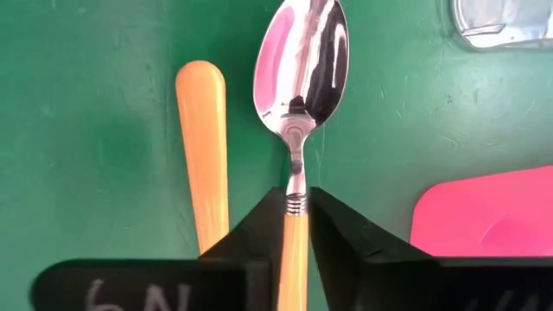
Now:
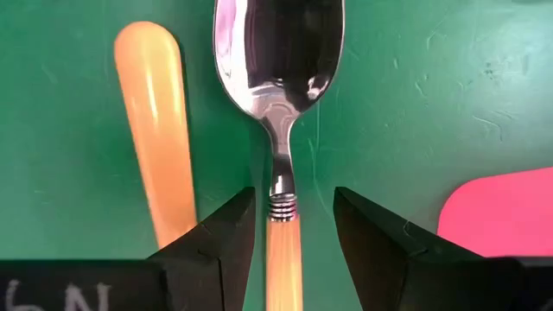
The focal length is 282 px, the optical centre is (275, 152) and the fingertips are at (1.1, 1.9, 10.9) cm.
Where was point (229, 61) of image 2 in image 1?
[264, 92]
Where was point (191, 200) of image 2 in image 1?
[225, 199]
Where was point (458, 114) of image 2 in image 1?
[427, 133]
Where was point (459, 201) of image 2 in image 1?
[429, 200]
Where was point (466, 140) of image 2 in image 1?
[433, 152]
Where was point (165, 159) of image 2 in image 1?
[211, 165]
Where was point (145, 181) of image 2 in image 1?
[191, 185]
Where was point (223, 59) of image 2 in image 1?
[259, 90]
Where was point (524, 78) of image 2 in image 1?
[474, 107]
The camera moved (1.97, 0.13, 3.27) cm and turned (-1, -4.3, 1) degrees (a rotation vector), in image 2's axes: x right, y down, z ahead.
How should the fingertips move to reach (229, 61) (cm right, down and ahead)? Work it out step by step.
In image 1: (264, 92)
Lens distortion: small
Without the rotation = (264, 92) rotated by (1, 4.3, -1) degrees = (284, 87)
Shift in x = 284 − 229 = 55 px
Pixels from centre = 284 − 275 = 9 px
Depth = (focal length × move right − pixels from centre × move ahead) / shift = (282 × 1.97 − 9 × 3.27) / 55 = (555.54 − 29.43) / 55 = 526.11 / 55 = 9.6 cm
Right of the camera = (x − centre x) × depth / focal length = (229 − 275) × 9.6 / 282 = -1.6 cm
Down from the camera = (y − centre y) × depth / focal length = (61 − 152) × 9.6 / 282 = -3.1 cm
Offset = (right, down, depth) − fingertips = (-1.6, -3.1, 9.6) − (1.1, 1.9, 10.9) = (-2.7, -5.0, -1.3) cm
Between the fingers? no
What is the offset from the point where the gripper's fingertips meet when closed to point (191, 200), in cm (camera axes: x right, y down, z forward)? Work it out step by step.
In image 1: (225, 199)
Lens distortion: small
Without the rotation = (225, 199) rotated by (1, 4.3, -1) degrees = (247, 194)
Shift in x = 247 − 191 = 56 px
Pixels from centre = 247 − 275 = -28 px
Depth = (focal length × move right − pixels from centre × move ahead) / shift = (282 × 1.97 − (-28) × 3.27) / 56 = (555.54 − (-91.56)) / 56 = 647.1 / 56 = 11.6 cm
Right of the camera = (x − centre x) × depth / focal length = (191 − 275) × 11.6 / 282 = -3.5 cm
Down from the camera = (y − centre y) × depth / focal length = (200 − 152) × 11.6 / 282 = 2.0 cm
Offset = (right, down, depth) − fingertips = (-3.5, 2.0, 11.6) − (1.1, 1.9, 10.9) = (-4.6, 0.1, 0.7) cm
Between the fingers? maybe
